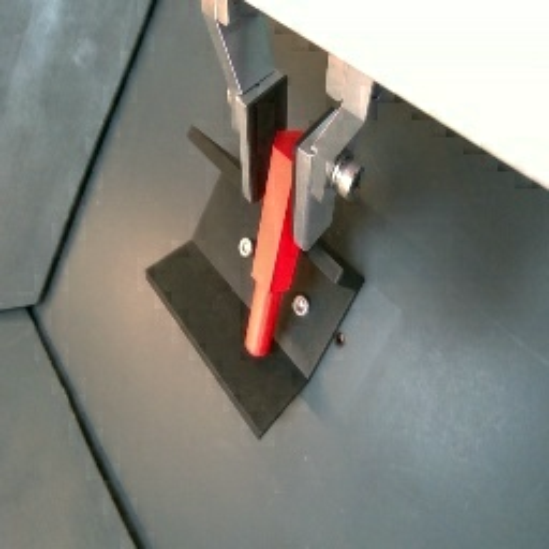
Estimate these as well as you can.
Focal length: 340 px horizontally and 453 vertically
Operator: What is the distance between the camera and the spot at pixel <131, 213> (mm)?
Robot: 302
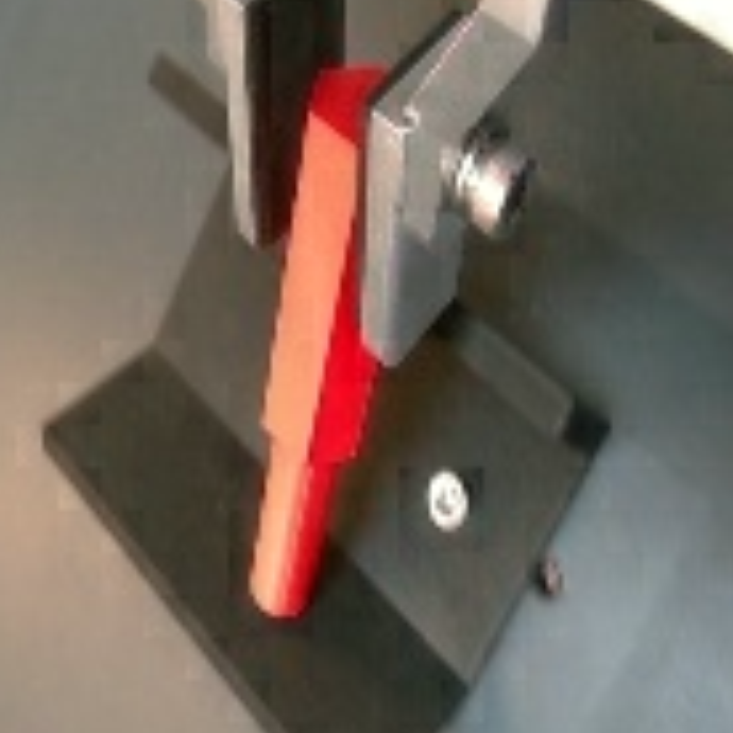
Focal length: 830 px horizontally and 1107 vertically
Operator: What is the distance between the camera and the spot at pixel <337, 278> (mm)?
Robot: 148
